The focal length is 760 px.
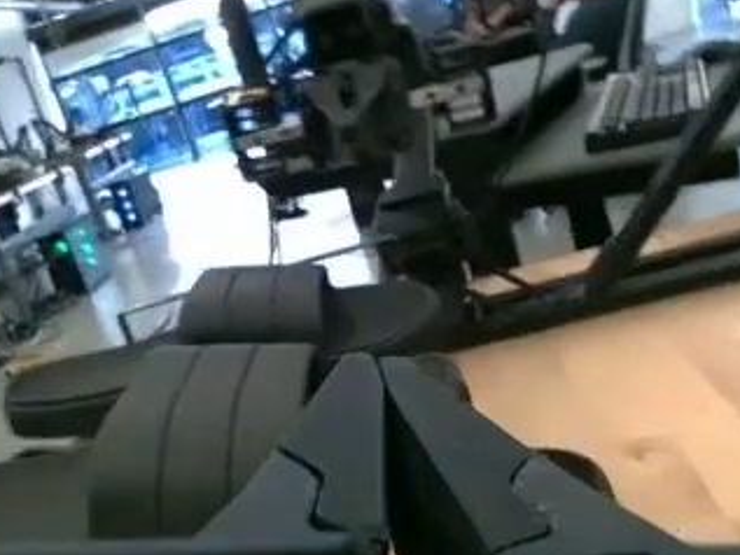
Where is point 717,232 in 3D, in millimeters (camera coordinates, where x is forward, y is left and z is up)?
(799, -353, 47)

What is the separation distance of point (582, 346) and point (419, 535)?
2.055 feet

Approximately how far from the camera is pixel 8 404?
1.329 feet

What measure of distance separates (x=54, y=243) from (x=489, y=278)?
4.53m

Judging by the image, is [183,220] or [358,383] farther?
[183,220]

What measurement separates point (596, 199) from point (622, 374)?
42.0 centimetres

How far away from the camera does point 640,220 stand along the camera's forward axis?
28.19 inches

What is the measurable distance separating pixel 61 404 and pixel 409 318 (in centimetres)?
19.0

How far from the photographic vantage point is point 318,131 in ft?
1.61

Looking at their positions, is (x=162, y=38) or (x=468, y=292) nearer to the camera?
(x=468, y=292)

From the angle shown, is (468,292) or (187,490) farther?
(468,292)

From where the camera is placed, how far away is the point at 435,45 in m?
0.52

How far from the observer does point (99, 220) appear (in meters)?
4.97

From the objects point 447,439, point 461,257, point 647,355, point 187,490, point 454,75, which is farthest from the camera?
point 461,257

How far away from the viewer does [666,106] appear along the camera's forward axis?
1008 millimetres

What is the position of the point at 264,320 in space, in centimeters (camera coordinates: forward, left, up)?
(37.5, 5.3, -2.1)

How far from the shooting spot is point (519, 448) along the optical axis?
0.08 metres

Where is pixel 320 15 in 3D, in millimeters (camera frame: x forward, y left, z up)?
(507, 34, 178)

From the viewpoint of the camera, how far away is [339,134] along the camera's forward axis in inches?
18.61

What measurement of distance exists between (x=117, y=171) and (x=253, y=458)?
16.391ft

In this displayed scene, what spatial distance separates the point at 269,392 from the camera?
279 mm

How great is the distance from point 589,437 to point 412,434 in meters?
0.50

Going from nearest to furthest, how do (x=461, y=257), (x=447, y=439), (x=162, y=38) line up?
(x=447, y=439) → (x=461, y=257) → (x=162, y=38)
